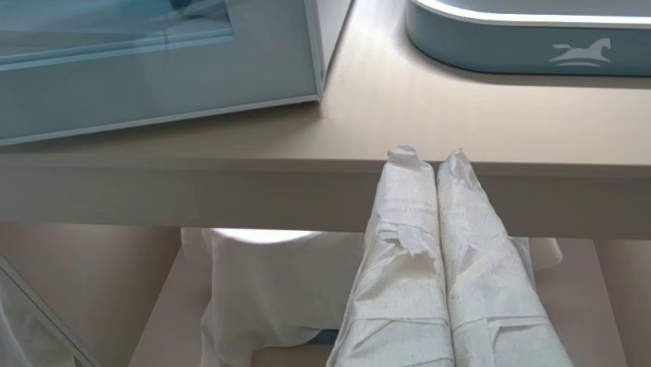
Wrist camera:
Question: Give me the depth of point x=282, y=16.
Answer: Around 0.418 m.

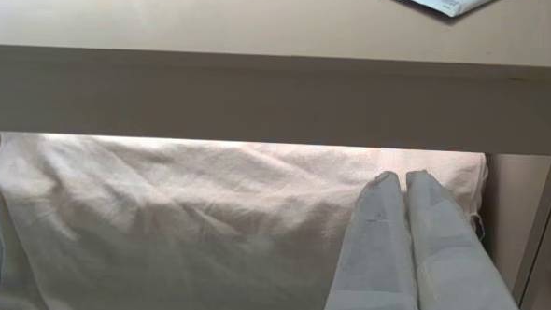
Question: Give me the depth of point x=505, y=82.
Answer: Around 0.541 m.

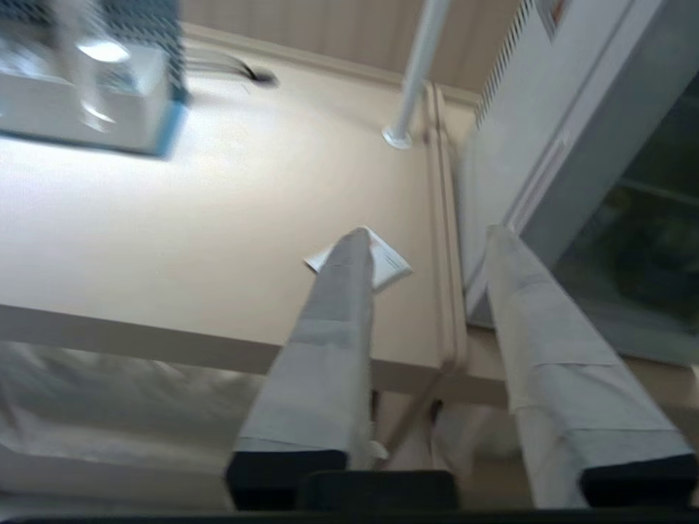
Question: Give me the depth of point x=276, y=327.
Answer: Around 0.596 m.

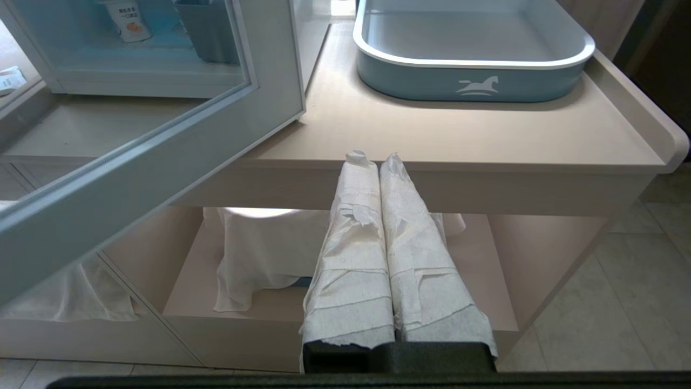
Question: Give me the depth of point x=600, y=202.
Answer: Around 0.464 m.

